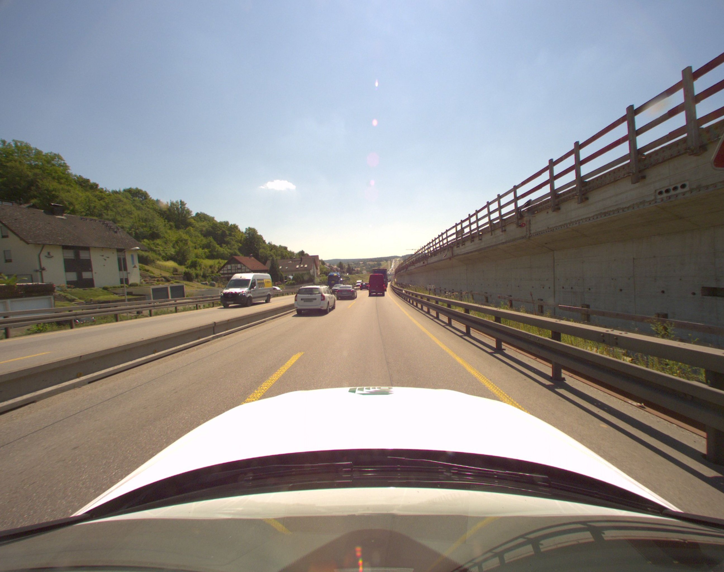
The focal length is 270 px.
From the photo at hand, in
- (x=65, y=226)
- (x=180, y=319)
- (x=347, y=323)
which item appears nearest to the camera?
(x=347, y=323)

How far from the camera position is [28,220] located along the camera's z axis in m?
32.6

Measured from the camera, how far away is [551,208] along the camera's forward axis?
9.10 metres

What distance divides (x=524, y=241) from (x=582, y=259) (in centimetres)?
229

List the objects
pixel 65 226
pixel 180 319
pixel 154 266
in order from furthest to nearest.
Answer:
pixel 154 266 → pixel 65 226 → pixel 180 319

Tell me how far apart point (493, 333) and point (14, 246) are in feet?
166

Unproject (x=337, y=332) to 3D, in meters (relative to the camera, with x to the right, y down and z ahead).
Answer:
(-0.96, 1.55, 8.79)

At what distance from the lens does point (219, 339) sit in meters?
8.00

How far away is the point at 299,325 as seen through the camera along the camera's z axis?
10460mm

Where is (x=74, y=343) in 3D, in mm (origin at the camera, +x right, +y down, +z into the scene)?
(-8695, 1729, 8067)

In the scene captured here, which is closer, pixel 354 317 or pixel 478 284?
pixel 354 317

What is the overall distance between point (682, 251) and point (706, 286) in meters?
0.88

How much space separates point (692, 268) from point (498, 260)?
30.7 ft

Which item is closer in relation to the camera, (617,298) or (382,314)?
(617,298)

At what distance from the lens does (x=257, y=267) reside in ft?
251

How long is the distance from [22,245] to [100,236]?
8.63 metres

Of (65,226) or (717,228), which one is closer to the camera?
(717,228)

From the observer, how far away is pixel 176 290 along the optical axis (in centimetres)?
4019

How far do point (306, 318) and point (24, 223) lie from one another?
43.1 metres

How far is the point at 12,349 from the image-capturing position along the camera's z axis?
7470 mm

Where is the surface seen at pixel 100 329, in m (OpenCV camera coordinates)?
(-10.87, 1.80, 11.04)

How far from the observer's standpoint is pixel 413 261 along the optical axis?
40699 mm

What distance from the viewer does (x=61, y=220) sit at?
3672 cm
